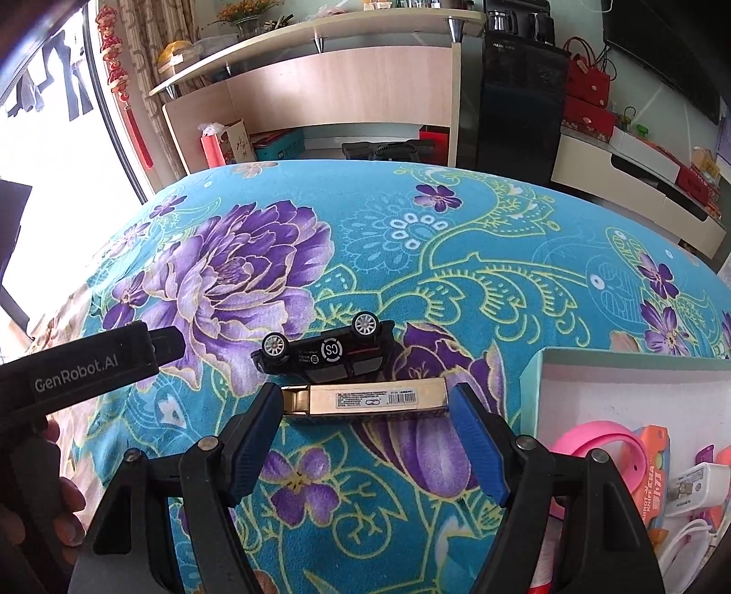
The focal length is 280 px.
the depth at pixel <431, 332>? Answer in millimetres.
159mm.
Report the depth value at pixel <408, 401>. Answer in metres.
0.119m.
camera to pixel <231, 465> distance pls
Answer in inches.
2.6in.
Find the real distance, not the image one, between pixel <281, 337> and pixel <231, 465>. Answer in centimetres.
6.8cm.
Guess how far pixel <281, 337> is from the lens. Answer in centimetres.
12.6cm.
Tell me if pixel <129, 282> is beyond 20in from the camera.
No.
